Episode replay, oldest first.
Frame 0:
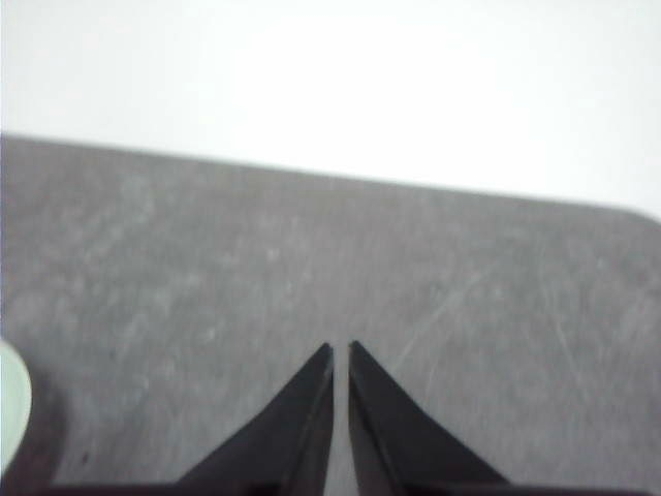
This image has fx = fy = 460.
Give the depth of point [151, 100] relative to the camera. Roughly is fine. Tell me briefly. About 0.67 m.
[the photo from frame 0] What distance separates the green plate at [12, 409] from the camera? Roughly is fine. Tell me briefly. Around 0.26 m.
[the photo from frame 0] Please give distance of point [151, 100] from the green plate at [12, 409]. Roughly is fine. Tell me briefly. Best guess: 0.52 m.
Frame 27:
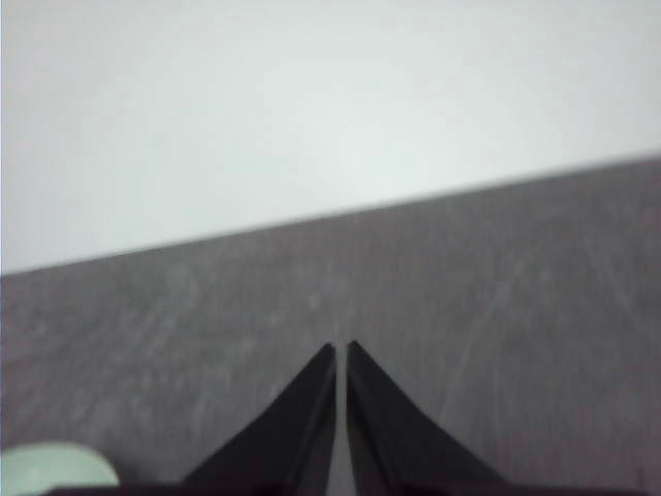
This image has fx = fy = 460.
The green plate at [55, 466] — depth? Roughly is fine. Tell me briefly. The depth is 0.31 m.
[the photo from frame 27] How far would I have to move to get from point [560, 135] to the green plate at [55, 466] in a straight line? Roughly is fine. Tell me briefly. About 0.70 m apart.
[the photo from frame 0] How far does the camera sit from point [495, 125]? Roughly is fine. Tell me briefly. Its depth is about 0.67 m.
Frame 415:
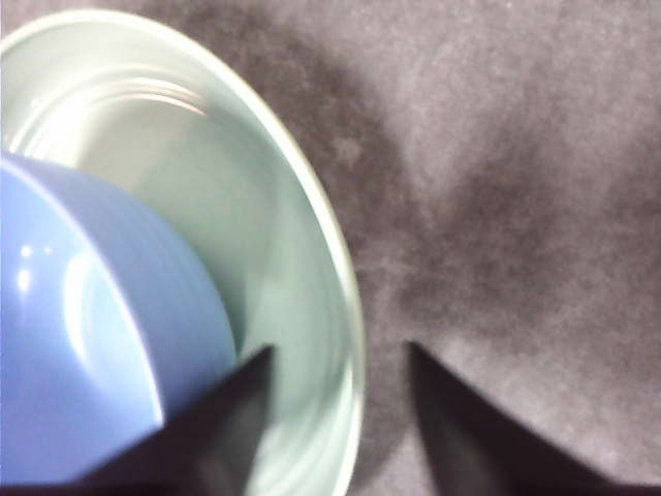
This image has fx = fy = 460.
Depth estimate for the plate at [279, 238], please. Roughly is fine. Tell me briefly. I'd estimate 0.13 m.
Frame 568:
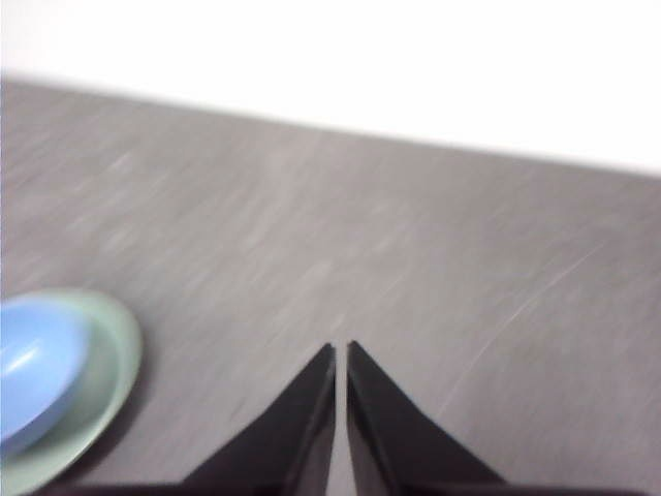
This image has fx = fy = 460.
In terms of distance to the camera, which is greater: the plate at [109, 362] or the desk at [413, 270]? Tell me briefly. I think the desk.
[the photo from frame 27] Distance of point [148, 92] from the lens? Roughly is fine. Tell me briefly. That's 0.65 m.
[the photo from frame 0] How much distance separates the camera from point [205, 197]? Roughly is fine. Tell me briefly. It's about 0.58 m away.
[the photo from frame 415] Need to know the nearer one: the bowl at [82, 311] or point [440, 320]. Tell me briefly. Point [440, 320], it seems.
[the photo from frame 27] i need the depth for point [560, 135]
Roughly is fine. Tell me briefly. Estimated at 0.68 m.
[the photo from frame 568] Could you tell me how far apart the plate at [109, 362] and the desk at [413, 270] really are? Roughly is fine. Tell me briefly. Roughly 0.33 m.
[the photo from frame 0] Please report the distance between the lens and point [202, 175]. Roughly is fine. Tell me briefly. 0.65 m or so.
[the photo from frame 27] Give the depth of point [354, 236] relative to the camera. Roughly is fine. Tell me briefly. Approximately 0.63 m.
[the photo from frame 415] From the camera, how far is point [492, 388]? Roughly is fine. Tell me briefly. About 0.12 m from the camera.
